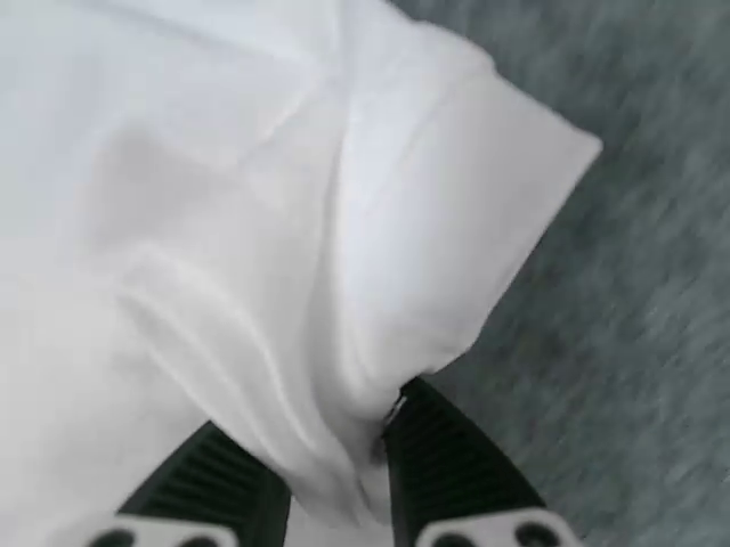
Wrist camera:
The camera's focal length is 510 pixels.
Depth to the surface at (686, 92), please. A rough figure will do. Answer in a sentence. The surface at (686, 92) lies at roughly 15 centimetres from the camera.
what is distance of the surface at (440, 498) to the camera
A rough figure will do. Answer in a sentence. The camera is separated from the surface at (440, 498) by 8 centimetres.
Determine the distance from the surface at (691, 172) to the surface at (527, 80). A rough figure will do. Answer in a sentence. Taking depth into account, the surface at (691, 172) and the surface at (527, 80) are 6 centimetres apart.
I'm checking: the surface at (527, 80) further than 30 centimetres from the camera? No
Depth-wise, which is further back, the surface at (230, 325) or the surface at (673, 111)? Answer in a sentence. In this photo, of the surface at (230, 325) and the surface at (673, 111), the more distant one is the surface at (673, 111).
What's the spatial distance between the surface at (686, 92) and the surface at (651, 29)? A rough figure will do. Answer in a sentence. As the crow flies, the surface at (686, 92) to the surface at (651, 29) is 2 centimetres.
